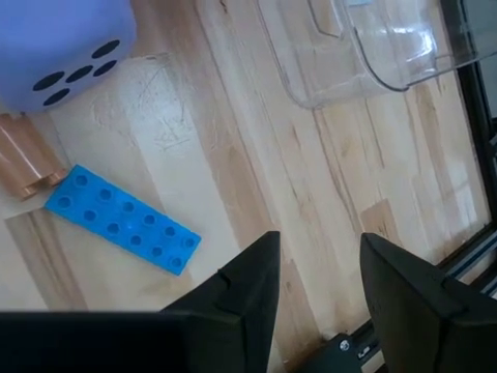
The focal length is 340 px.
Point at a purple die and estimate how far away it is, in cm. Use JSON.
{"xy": [48, 41], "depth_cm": 14.9}
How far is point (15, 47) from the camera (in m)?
0.14
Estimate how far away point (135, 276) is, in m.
0.24
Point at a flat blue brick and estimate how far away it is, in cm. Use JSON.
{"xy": [122, 220], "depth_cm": 22.5}
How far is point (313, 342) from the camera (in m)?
0.31
